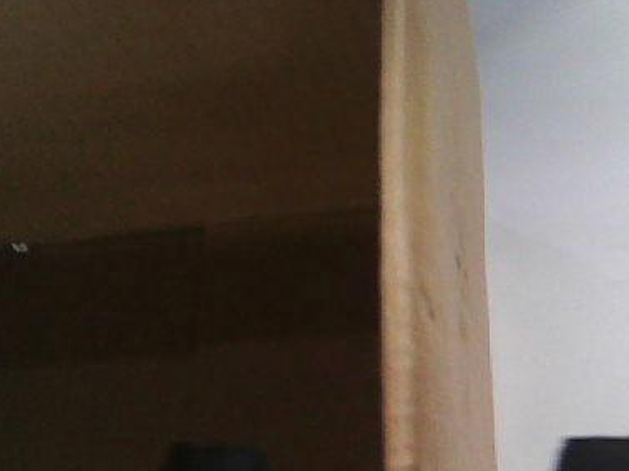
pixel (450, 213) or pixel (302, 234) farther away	Pixel (302, 234).
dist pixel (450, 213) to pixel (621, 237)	22.1 cm.
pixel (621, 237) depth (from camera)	39.3 cm.
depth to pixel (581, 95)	43.4 cm.
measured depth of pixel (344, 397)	38.7 cm.
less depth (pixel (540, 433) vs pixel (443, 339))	Pixel (443, 339).
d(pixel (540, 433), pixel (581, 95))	18.6 cm.
